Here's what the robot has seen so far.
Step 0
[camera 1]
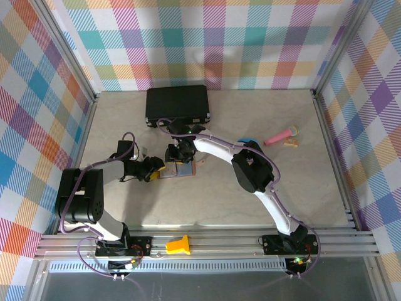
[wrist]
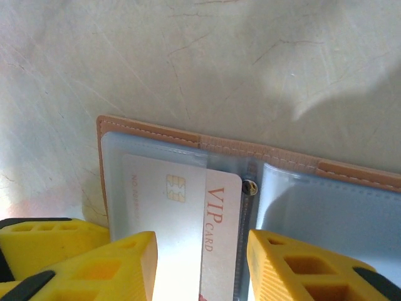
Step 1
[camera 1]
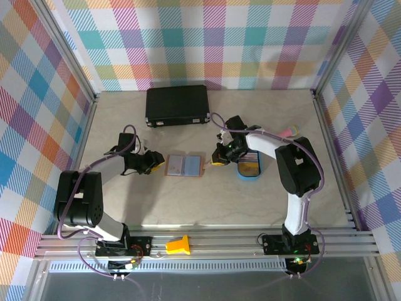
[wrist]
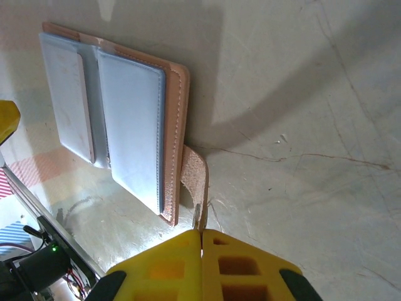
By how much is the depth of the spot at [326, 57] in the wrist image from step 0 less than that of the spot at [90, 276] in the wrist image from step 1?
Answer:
0.310 m
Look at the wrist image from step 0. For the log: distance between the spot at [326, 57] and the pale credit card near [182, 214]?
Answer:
roughly 0.084 m
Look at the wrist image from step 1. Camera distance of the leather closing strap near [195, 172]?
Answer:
roughly 0.135 m
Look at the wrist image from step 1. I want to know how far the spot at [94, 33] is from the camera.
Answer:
roughly 0.158 m
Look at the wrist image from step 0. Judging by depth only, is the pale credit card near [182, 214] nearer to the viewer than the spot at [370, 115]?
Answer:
no
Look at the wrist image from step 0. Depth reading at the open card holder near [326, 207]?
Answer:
roughly 0.085 m
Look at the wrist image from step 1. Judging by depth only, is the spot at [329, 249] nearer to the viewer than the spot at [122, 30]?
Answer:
yes
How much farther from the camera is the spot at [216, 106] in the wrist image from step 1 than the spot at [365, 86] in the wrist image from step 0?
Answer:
0.045 m
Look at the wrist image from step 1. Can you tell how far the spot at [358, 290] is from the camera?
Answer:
roughly 0.103 m
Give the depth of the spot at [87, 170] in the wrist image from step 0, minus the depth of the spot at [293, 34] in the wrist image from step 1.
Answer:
0.061 m
